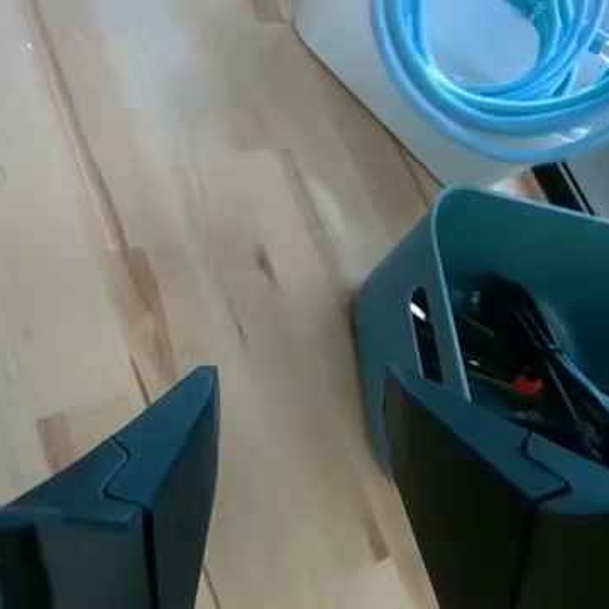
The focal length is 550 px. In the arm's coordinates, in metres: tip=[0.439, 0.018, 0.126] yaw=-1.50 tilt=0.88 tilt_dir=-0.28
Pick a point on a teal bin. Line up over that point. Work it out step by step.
Teal bin: at (599, 271)
Where the gripper would land: (158, 485)
Error right in the picture ~ 0.256 m
Error up in the picture ~ 0.134 m
Picture right, in the arm's axes = (cos(yaw), sin(yaw)) = (cos(-1.50), sin(-1.50)) = (0.071, -0.997)
Picture up, in the arm's axes = (-sin(yaw), cos(yaw)) = (0.997, 0.071)
Move = error right * picture right + error up * picture up = 0.256 * (0.071, -0.997) + 0.134 * (0.997, 0.071) = (0.152, -0.246) m
New position = tip + move = (0.439, 0.018) + (0.152, -0.246) = (0.591, -0.228) m
Distance to move = sqrt(0.152**2 + (-0.246)**2) = 0.289 m
Lined up to begin with (within 0.02 m)? 0.289 >= 0.02, so no
